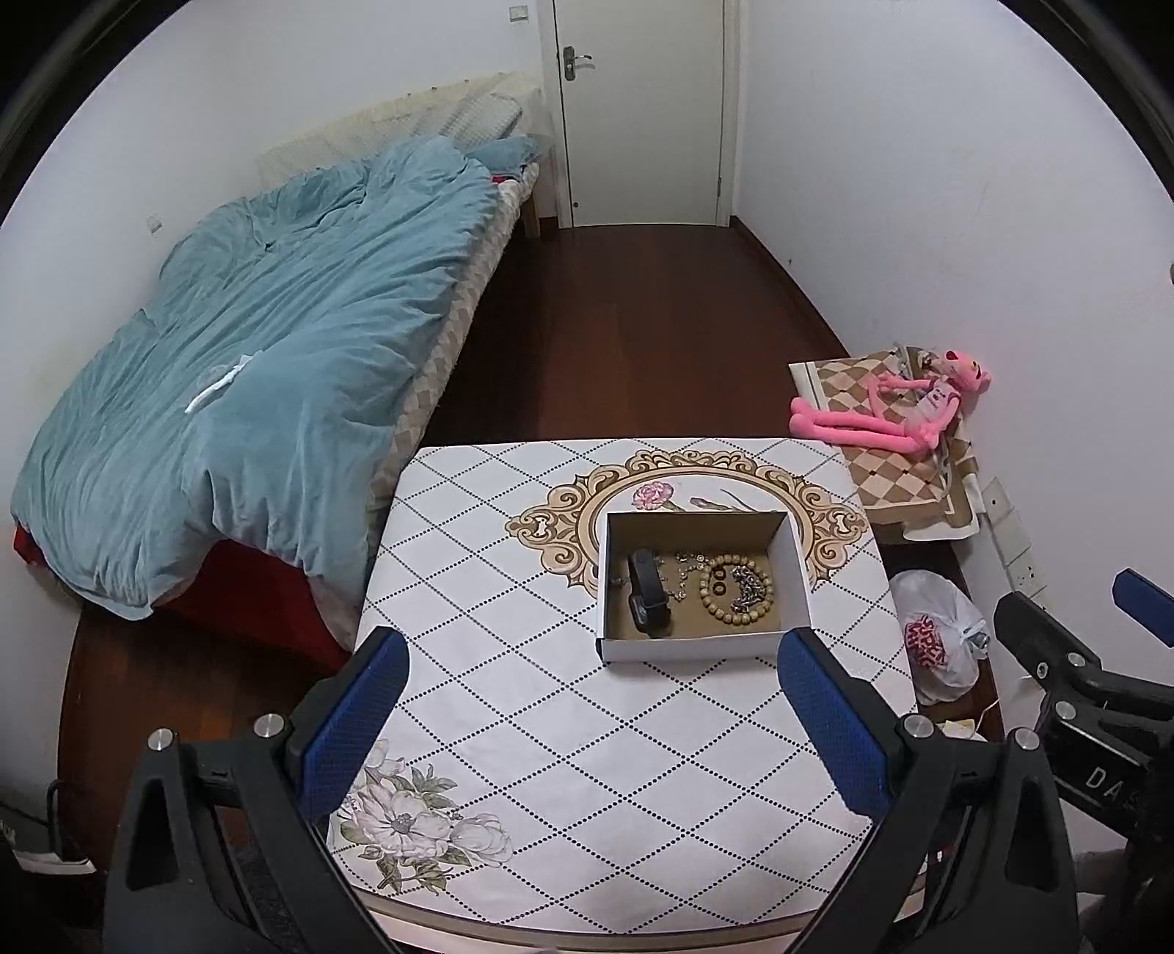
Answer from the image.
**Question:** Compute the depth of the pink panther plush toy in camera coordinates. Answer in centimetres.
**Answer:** 67 centimeters.

